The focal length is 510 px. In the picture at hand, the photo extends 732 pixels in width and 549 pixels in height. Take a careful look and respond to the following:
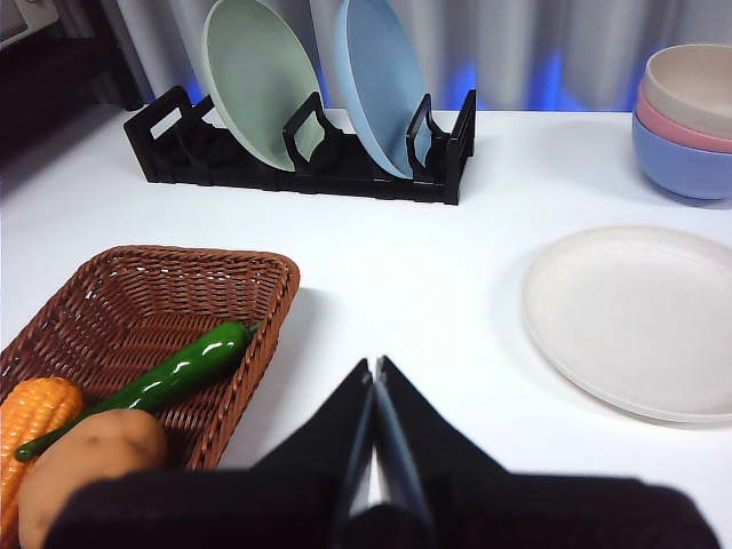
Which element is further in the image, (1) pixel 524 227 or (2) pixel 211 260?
(1) pixel 524 227

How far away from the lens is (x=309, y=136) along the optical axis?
65.5 centimetres

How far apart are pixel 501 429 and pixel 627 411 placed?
0.087 m

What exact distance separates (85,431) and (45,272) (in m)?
0.341

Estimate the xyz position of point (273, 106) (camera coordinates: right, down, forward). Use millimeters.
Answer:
(-122, -201, 624)

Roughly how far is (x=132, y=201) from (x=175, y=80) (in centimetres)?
28.2

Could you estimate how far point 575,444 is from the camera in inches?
13.55

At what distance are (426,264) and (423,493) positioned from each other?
429 millimetres

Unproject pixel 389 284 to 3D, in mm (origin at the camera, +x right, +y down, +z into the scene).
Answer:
(13, 11, 483)

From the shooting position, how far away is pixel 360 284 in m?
0.487

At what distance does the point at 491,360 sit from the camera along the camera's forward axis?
0.404m

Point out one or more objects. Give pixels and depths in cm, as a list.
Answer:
- blue plate (383,80): 58.1 cm
- pale green plate (257,80): 60.4 cm
- black plate rack (299,160): 59.7 cm

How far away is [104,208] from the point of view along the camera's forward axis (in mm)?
636

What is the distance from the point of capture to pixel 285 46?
0.642 metres

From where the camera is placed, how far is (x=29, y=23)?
73.4cm

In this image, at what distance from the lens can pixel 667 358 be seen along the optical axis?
382 mm

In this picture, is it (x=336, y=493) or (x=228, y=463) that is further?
(x=228, y=463)

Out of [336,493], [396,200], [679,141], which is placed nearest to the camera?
[336,493]
